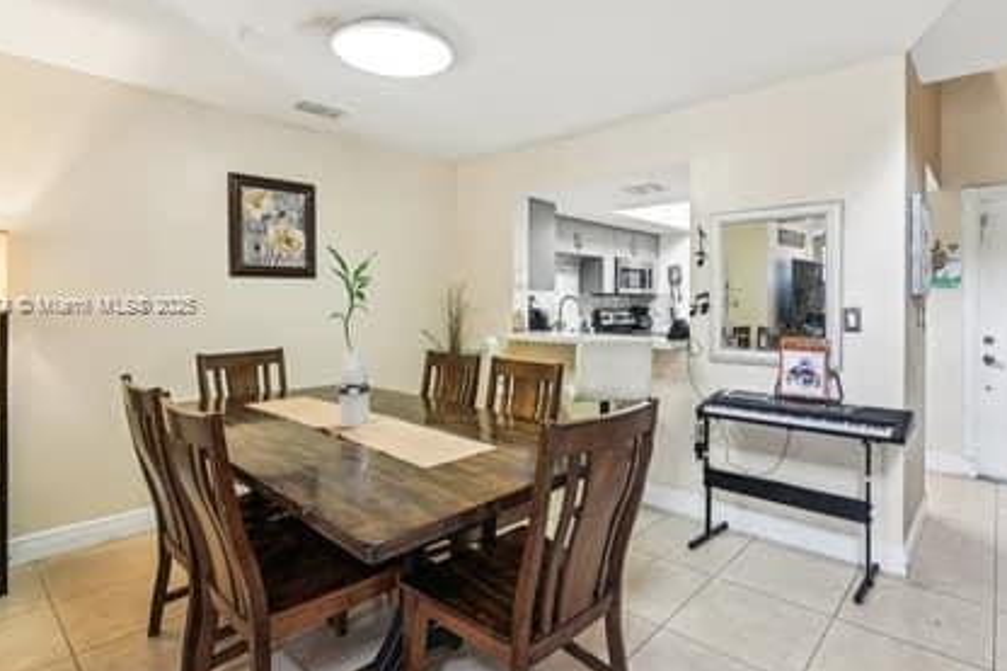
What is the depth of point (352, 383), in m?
2.314
